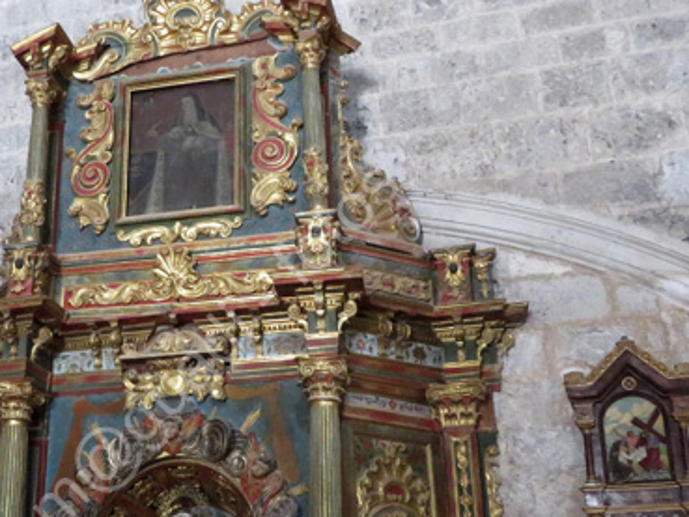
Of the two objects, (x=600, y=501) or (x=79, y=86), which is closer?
(x=600, y=501)

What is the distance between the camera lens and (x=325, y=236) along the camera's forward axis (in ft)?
18.0

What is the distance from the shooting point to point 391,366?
5.50 meters

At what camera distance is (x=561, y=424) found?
220 inches

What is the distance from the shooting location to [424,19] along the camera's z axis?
22.8ft

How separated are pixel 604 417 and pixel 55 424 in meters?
2.83

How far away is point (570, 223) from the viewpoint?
610 centimetres

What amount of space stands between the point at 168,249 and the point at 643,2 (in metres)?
3.16

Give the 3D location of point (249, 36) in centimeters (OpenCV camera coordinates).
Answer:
(-56, -127, 628)

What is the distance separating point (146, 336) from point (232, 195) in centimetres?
96

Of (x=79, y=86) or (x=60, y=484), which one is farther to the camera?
(x=79, y=86)

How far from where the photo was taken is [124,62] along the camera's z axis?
6368 millimetres

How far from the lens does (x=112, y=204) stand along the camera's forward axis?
19.7ft

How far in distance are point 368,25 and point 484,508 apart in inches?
128

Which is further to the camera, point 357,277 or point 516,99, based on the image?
point 516,99

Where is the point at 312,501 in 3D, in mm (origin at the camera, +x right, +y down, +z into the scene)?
(-144, 1126, 4899)

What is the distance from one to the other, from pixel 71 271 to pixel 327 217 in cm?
148

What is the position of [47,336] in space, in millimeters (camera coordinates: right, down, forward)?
(-1559, 407, 5485)

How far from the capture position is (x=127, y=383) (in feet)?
17.9

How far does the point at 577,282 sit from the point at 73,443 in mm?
2829

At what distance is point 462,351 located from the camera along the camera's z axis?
566 centimetres
